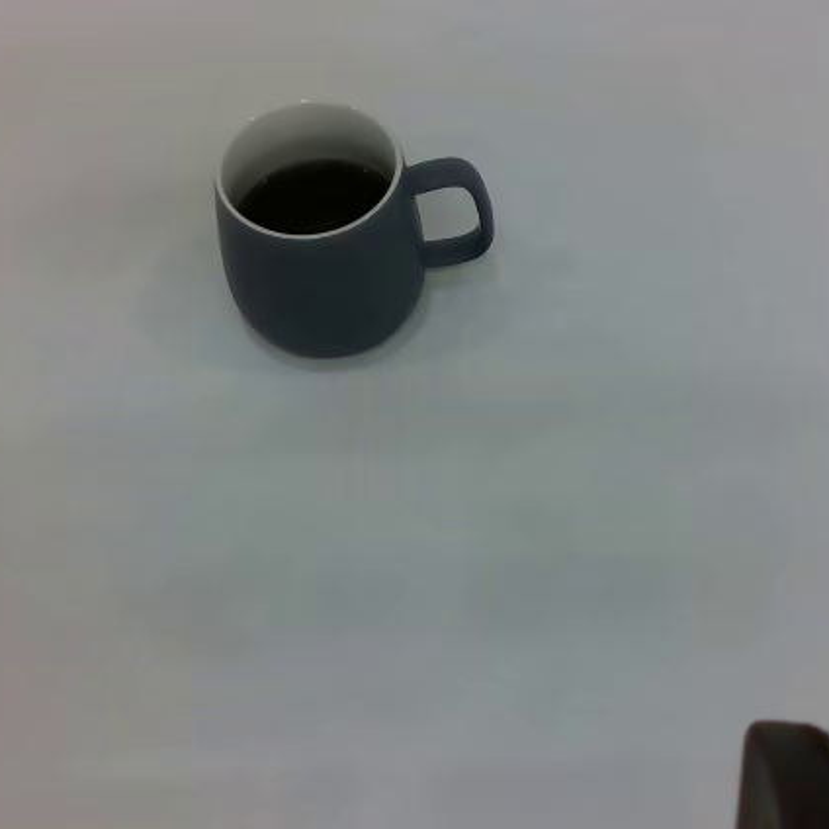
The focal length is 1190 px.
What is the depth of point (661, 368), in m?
0.566
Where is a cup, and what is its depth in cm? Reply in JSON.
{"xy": [313, 276], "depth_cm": 52.2}
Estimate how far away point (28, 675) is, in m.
0.499
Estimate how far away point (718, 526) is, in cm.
52.4
